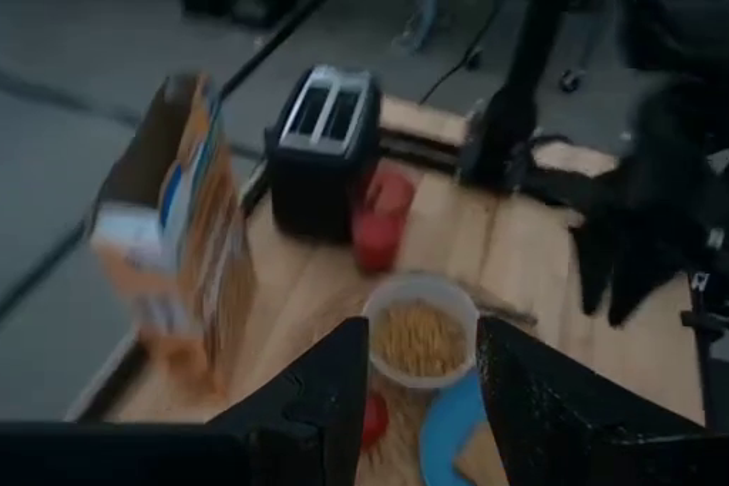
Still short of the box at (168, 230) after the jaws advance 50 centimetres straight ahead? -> No.
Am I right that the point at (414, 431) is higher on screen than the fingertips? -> No.
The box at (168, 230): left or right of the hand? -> Left, as far as I can tell.
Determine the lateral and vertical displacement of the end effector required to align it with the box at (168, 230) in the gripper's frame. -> Move the gripper 17.2 centimetres to the left and 3.8 centimetres down.
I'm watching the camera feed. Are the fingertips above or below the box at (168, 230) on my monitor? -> In the photo, the fingertips are below the box at (168, 230).
